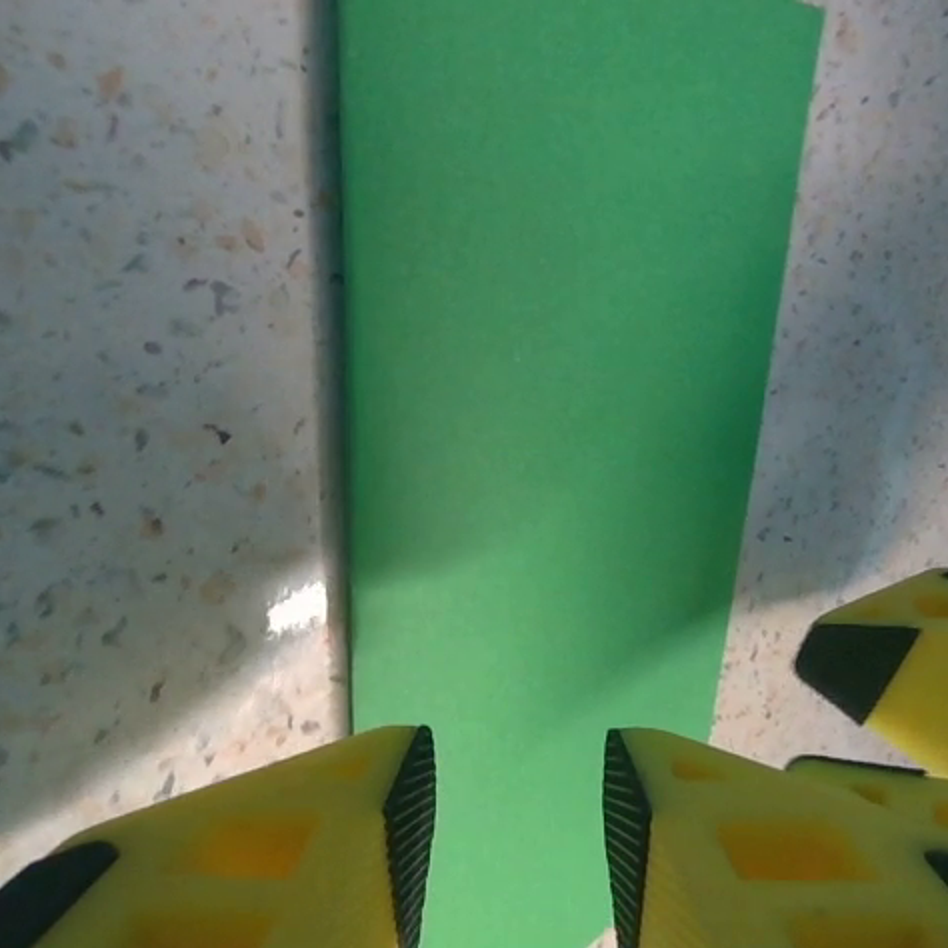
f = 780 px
[request] Estimate how far the green paper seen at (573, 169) sits to the left or right of the gripper tips.
[reply] right by 0.7 cm
[request] How much more forward travel do the fingers need to be level with the green paper?
[reply] around 5.1 cm
